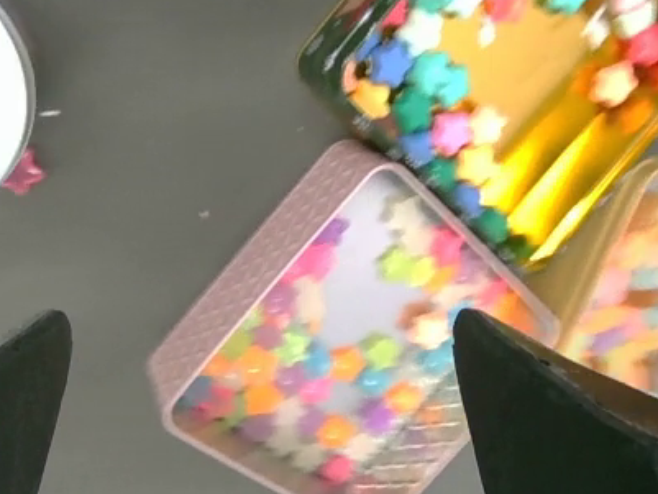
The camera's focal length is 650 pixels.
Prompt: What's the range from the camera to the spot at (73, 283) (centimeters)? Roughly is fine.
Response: 32 centimeters.

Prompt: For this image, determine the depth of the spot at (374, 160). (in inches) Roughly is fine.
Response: 12 inches.

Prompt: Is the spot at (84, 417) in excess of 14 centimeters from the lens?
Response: Yes.

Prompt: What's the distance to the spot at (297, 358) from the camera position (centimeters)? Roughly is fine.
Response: 37 centimeters.

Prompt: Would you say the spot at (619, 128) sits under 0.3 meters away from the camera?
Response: No.

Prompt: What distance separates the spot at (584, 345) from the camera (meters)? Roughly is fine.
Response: 0.47 meters.

